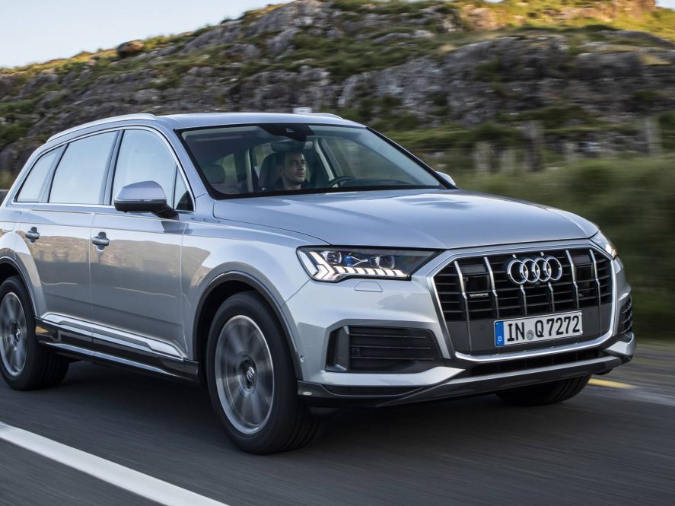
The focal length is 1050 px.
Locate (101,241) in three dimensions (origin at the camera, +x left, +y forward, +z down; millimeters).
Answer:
(1355, 5985, -66)

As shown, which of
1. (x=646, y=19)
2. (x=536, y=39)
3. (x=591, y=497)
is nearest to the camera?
(x=591, y=497)

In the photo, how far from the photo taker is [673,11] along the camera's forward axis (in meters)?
65.4

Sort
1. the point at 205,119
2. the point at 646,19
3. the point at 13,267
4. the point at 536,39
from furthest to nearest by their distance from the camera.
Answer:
the point at 646,19 → the point at 536,39 → the point at 13,267 → the point at 205,119

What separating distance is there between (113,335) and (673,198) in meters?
5.61

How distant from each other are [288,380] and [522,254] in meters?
1.16

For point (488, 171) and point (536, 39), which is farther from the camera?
point (536, 39)

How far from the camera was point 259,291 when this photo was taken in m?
4.71

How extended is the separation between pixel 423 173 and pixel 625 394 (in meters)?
1.74

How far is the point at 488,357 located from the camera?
4428mm

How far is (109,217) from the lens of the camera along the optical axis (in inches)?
237

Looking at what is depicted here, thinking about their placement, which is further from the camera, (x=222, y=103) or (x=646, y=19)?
(x=646, y=19)

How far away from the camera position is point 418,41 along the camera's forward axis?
139 feet

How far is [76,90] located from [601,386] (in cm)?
4854

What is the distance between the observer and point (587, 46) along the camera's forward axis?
120 feet

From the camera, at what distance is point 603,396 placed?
5934 mm

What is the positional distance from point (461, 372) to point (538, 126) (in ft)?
82.8

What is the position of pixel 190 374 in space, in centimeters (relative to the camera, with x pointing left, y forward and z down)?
(74, 527, 61)

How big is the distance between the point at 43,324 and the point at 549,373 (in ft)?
11.8

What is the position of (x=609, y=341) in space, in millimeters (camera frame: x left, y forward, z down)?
(-1248, 4824, 406)

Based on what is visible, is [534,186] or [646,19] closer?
[534,186]

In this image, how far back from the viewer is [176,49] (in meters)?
55.9

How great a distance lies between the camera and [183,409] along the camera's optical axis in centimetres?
611
